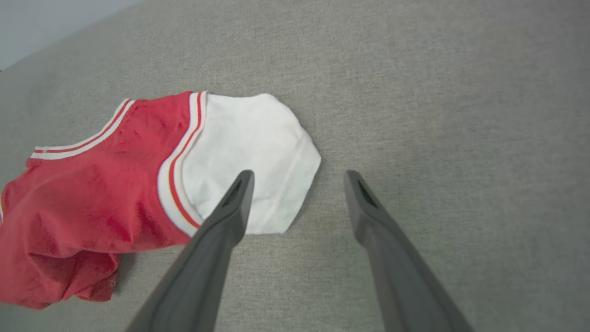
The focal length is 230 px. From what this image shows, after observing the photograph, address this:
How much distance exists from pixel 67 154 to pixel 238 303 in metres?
0.24

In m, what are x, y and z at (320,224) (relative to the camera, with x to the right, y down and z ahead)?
(0.018, 0.043, 0.157)

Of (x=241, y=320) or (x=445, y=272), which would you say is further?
(x=241, y=320)

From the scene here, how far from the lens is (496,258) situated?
0.426ft

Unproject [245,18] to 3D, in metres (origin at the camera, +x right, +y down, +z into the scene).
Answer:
(-0.049, -0.149, 0.227)

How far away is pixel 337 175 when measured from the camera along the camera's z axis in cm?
16.1

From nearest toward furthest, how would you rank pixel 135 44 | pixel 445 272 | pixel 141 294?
pixel 445 272 < pixel 141 294 < pixel 135 44

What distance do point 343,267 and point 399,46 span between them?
0.17 meters

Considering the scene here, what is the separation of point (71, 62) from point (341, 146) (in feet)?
1.32

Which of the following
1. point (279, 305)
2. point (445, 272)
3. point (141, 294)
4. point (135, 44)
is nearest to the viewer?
point (445, 272)

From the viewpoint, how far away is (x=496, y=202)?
13.5cm

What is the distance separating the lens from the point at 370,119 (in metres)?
0.16

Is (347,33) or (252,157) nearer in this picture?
(252,157)

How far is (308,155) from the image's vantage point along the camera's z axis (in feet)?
0.52

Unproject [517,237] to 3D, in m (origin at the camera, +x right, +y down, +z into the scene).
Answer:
(0.135, 0.045, 0.129)

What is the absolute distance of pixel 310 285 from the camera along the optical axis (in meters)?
0.15

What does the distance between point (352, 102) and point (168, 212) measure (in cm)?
16.1

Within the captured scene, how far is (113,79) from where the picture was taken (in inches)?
10.18

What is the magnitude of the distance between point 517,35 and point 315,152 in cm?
17.3

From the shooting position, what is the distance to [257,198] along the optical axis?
6.19 inches

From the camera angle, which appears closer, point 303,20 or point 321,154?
point 321,154

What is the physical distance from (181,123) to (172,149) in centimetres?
2.5

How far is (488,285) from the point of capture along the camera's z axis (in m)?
0.13
